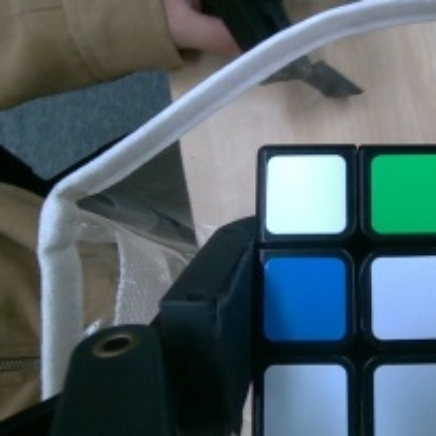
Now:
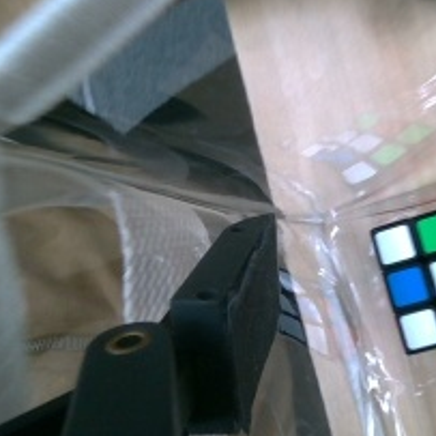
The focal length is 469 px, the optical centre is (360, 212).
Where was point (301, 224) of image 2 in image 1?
hidden
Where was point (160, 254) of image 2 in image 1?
[140, 275]
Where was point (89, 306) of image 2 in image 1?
[16, 333]
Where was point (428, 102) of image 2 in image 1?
hidden
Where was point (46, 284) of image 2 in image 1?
out of view
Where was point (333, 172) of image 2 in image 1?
hidden
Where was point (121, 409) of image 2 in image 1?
on the gripper
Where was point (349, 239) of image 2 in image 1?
hidden
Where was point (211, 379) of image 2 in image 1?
on the gripper
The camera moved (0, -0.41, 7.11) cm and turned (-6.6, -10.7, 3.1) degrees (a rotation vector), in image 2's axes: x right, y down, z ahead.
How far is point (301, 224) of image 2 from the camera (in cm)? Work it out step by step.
Match in image 1: hidden, so can't triangulate
Estimated depth ≈ 27.0 cm
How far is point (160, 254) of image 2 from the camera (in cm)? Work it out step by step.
Match in image 1: (140, 275)
Lens distortion: small
With the camera's turn undone = (140, 275) rotated by (6.6, 10.7, -3.1) degrees = (243, 227)
Disparity in x = 243 - 160 = 83 px
Pixels from centre = 243 - 360 = -117 px
Depth = (focal length · move right - pixels from centre · move ahead) / disparity = (469 · 0 - (-117) · 7.11) / 83 = (0 - (-831.87)) / 83 = 831.87 / 83 = 10.0 cm
